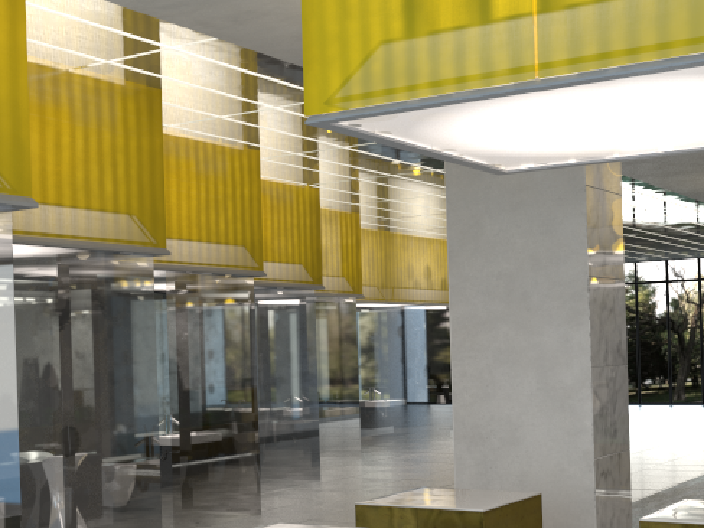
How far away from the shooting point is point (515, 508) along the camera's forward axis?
1210 cm

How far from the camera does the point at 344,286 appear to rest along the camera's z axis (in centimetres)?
2939

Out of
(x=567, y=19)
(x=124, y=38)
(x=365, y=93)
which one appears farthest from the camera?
(x=124, y=38)

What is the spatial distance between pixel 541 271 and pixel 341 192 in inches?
475

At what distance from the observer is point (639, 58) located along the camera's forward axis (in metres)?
7.32

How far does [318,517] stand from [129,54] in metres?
8.95

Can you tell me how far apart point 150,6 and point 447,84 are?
9.75 feet

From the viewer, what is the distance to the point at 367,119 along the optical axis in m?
8.35

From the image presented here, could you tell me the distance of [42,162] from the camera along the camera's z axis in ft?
43.0

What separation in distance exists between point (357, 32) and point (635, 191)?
2161 cm

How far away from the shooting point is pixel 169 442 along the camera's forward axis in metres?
23.0

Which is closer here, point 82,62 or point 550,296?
point 82,62

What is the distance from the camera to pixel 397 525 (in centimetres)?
1176

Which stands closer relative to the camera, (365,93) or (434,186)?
(365,93)

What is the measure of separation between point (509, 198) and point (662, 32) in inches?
293

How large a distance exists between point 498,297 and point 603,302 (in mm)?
1144

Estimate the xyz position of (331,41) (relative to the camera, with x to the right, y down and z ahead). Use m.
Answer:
(-0.15, -1.43, 8.21)

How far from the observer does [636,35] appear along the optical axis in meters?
7.34

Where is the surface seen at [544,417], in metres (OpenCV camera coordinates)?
(2.10, 1.74, 14.38)

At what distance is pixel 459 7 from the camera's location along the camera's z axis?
308 inches

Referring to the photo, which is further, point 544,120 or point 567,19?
point 544,120

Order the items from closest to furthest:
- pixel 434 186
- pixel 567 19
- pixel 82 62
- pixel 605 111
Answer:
1. pixel 567 19
2. pixel 605 111
3. pixel 82 62
4. pixel 434 186

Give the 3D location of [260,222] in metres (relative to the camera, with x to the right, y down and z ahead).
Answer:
(-1.50, -0.66, 20.12)
